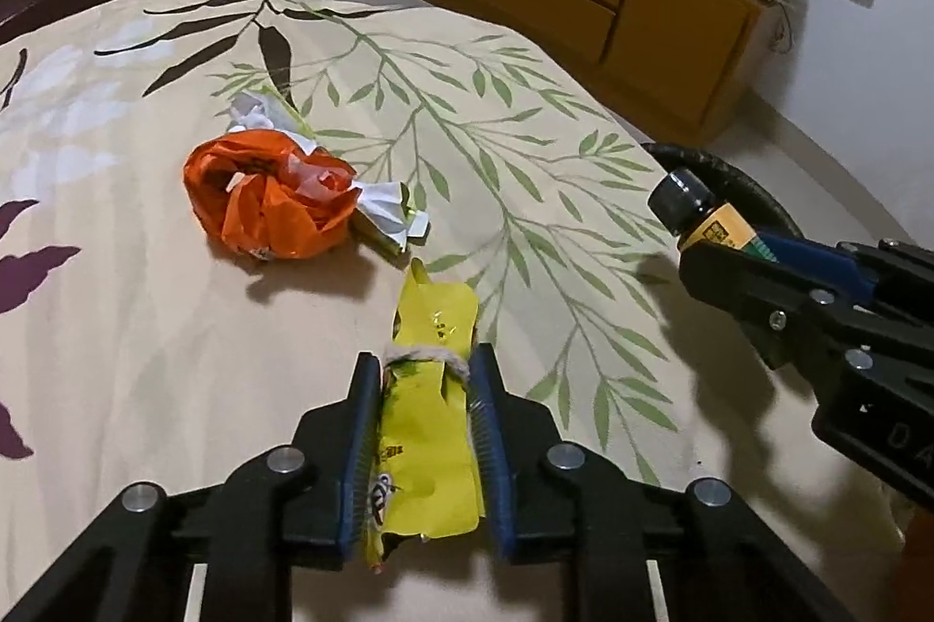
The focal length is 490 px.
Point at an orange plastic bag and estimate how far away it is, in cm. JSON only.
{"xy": [271, 198], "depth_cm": 13.8}
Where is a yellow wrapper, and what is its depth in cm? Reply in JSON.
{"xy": [429, 427], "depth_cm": 10.6}
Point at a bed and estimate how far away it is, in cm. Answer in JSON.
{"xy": [100, 190], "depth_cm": 17.1}
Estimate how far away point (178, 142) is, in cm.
19.3
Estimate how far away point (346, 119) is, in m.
0.21
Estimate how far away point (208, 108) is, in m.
0.21
